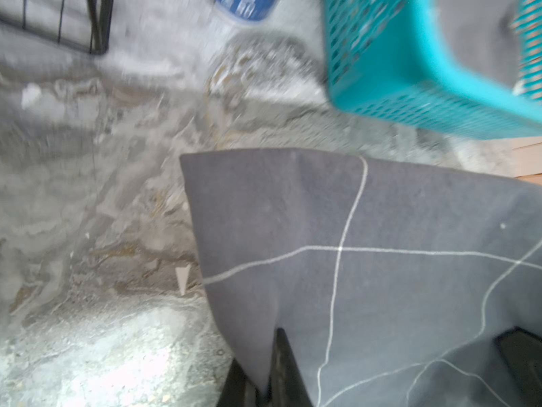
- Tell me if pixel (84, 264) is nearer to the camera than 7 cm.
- no
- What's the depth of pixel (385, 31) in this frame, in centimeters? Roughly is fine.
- 14 cm
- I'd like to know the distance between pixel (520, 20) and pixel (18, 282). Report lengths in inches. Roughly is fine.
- 22 in
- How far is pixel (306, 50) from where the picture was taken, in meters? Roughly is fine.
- 0.21 m
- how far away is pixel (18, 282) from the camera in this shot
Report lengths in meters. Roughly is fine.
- 0.12 m
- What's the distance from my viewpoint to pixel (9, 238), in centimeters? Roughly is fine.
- 12 cm
